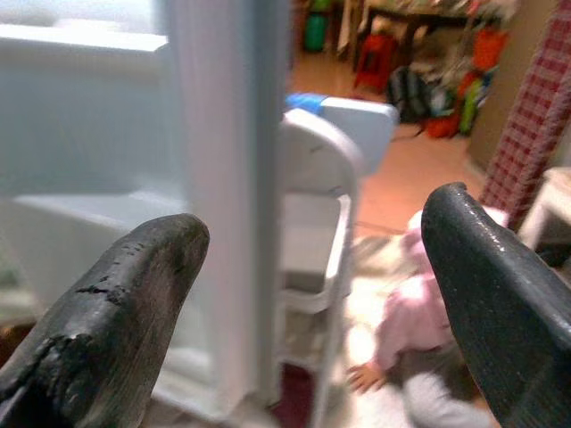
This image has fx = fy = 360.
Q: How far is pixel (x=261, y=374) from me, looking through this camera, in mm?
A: 567 millimetres
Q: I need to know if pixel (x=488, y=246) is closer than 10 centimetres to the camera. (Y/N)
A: Y
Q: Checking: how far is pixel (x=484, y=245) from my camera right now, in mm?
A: 73 millimetres
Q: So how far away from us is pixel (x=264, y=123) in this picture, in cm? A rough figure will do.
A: 35 centimetres
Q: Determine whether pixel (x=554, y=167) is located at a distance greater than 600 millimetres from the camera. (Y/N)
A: Y
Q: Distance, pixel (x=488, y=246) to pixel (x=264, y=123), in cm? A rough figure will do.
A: 29 centimetres
